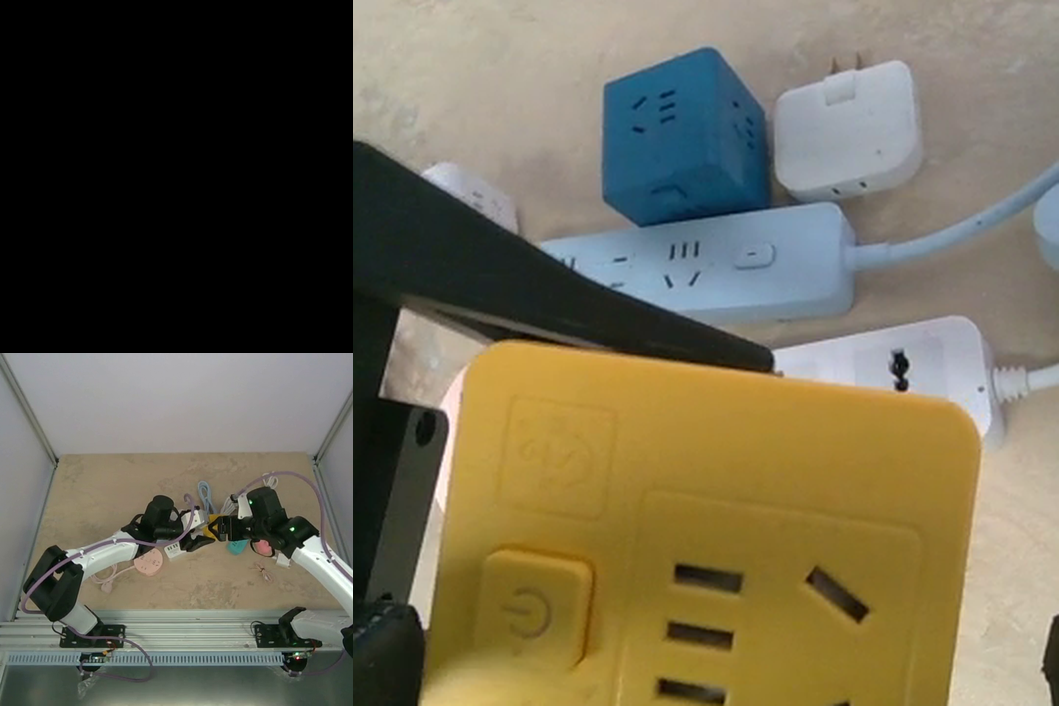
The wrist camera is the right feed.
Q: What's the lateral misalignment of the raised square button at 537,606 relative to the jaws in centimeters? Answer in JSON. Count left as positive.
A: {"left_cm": 2.2}
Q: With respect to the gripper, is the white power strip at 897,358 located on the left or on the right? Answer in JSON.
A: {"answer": "right"}
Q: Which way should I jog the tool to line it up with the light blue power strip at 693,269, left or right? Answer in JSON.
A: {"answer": "left"}
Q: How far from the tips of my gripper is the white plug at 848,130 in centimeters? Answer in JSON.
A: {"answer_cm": 28.7}
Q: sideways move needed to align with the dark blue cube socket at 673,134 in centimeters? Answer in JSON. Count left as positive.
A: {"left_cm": 2.8}
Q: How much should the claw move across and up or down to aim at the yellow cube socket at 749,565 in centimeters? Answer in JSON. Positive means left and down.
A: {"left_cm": -0.2, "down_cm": -1.8}
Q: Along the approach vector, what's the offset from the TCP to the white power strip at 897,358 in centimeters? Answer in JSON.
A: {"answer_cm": 19.5}
